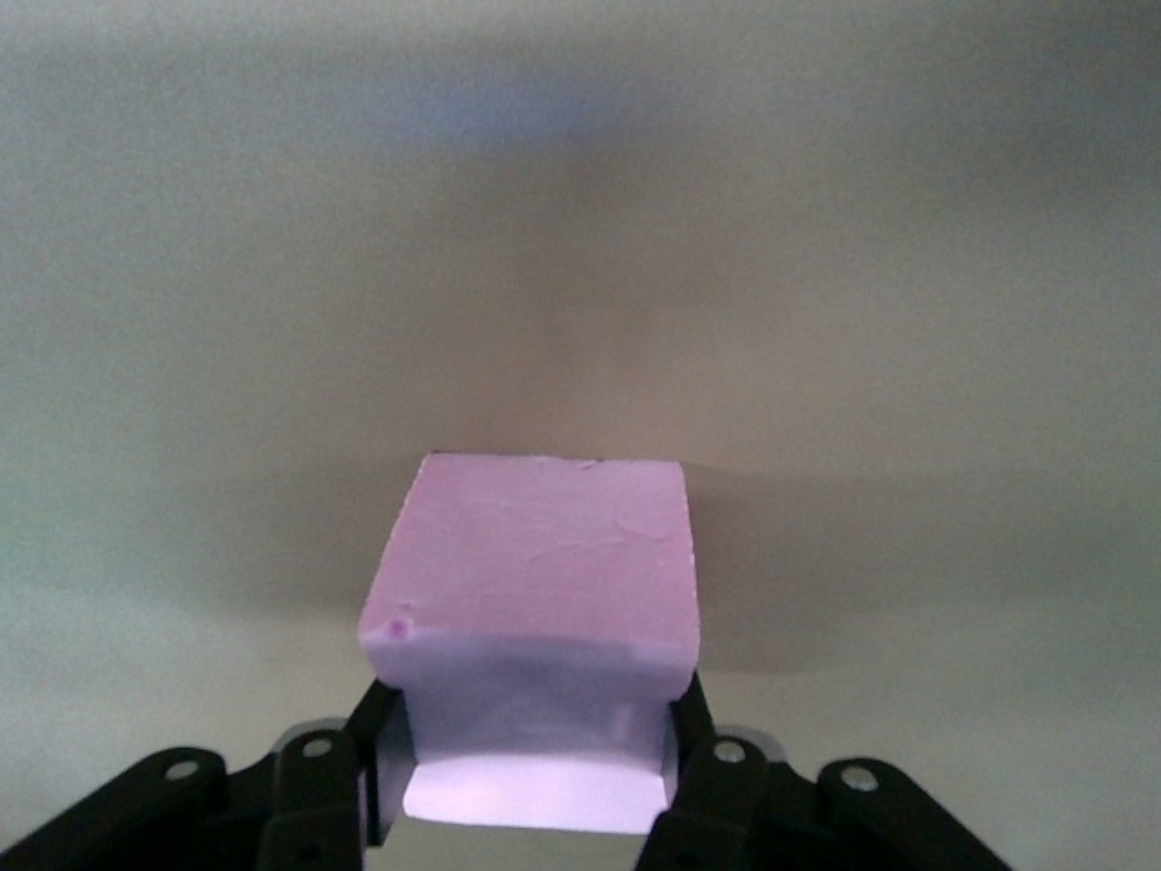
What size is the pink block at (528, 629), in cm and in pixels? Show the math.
True size ≈ 8.1 cm
Edge pixels: (522, 824), (535, 458)
Size in the image = √((535 - 522)² + (824 - 458)²) = 366 px
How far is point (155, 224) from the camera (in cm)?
14.1
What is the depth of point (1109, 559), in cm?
17.8
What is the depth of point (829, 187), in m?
0.129
